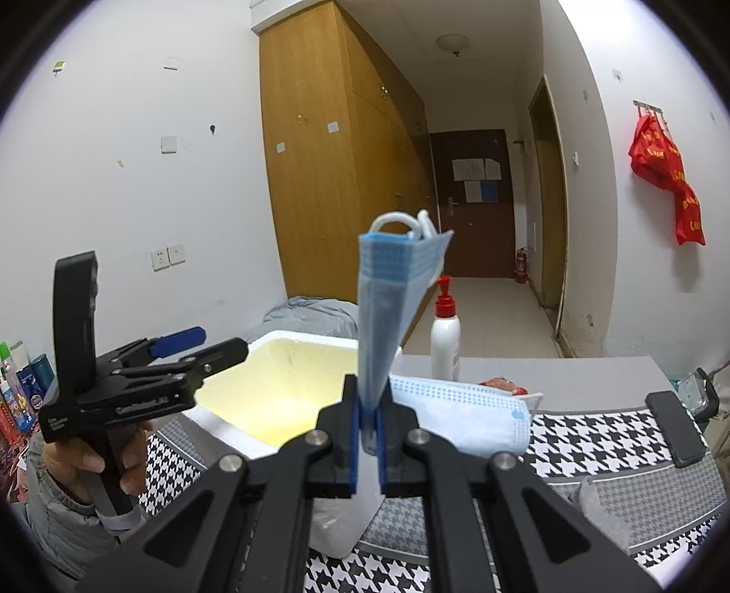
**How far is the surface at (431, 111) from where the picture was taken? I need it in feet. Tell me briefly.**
Maybe 9.9 ft.

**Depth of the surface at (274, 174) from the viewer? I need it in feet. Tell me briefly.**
I'd say 4.8 ft.

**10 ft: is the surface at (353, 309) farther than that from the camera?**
No.

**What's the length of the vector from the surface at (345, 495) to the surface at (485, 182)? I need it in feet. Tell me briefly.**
Close to 12.7 ft.

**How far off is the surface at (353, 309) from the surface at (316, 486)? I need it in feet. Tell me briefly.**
That's roughly 4.7 ft.

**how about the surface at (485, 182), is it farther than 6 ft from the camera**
Yes.

